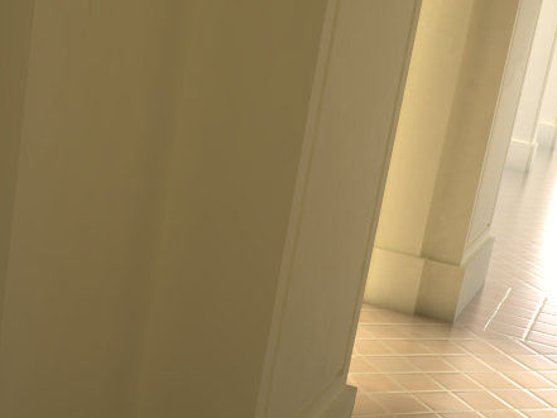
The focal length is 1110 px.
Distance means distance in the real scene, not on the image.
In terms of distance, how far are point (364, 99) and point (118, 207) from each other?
124cm

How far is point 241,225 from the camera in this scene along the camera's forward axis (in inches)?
152

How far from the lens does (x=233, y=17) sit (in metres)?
3.77

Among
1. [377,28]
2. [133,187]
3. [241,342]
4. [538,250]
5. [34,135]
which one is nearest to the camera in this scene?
[34,135]

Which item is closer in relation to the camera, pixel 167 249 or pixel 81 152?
pixel 81 152

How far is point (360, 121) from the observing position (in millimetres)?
4416

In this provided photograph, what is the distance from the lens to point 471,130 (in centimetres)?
805

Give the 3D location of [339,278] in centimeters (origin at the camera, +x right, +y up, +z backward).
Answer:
(26, -30, -469)

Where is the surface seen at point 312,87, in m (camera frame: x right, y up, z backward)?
(0.12, 0.40, -3.71)

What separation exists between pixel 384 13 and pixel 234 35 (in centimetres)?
84

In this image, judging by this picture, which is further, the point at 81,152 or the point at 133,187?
the point at 133,187

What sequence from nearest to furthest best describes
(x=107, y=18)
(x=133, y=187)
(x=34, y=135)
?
(x=34, y=135), (x=107, y=18), (x=133, y=187)

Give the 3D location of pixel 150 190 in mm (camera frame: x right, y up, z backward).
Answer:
(-428, 60, -3791)

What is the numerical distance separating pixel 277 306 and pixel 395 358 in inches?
136

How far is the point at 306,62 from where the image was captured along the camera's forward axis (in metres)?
3.71

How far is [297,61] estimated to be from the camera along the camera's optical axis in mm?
3718

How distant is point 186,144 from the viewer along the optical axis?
3895 millimetres

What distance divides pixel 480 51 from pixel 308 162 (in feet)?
14.3

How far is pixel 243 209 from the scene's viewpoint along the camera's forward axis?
3.86 metres

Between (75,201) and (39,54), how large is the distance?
512 mm

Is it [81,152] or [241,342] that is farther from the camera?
[241,342]

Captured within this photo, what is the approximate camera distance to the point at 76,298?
3.45 meters

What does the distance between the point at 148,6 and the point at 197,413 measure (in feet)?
4.84
